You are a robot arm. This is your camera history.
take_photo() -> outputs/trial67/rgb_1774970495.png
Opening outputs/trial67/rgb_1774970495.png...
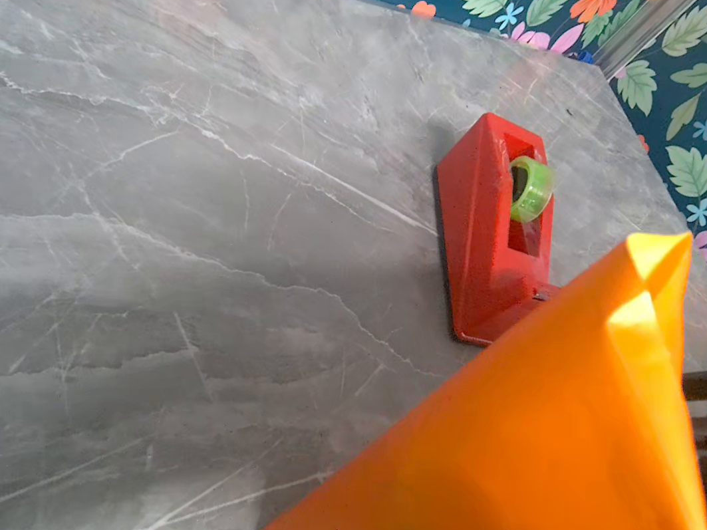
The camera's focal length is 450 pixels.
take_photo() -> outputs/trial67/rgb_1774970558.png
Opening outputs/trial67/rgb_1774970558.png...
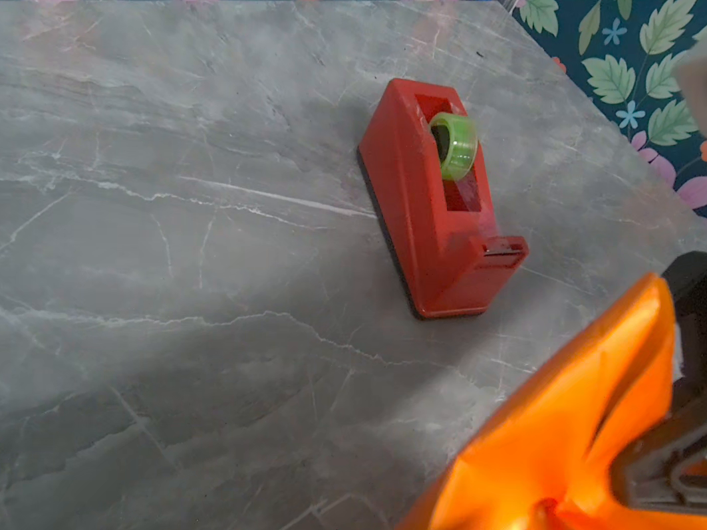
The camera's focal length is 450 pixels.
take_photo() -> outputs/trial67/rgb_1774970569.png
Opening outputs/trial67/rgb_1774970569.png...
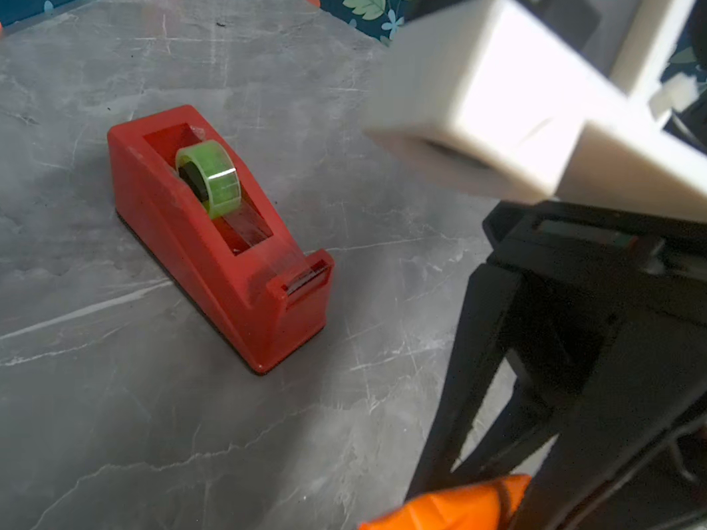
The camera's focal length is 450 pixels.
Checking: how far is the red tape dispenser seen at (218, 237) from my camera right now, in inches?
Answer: 9.9 in
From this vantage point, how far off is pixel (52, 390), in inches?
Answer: 9.1 in
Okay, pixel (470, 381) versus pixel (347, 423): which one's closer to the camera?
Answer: Pixel (470, 381)
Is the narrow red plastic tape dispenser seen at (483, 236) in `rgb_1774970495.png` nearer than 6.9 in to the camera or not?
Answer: No
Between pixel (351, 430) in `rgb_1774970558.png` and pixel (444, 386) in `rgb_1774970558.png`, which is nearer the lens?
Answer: Pixel (351, 430) in `rgb_1774970558.png`
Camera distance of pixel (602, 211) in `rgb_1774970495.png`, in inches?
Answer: 19.7 in
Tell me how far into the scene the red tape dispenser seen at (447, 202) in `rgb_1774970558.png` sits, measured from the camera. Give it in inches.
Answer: 12.1 in
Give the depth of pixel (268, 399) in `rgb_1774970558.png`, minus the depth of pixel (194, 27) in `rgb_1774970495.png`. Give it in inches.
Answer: -4.3 in
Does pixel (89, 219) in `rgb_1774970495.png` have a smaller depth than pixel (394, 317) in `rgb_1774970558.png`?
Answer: Yes
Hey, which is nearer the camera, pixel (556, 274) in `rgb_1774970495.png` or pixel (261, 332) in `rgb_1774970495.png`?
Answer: Pixel (261, 332) in `rgb_1774970495.png`
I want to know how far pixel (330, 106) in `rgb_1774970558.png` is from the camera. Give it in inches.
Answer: 15.9 in
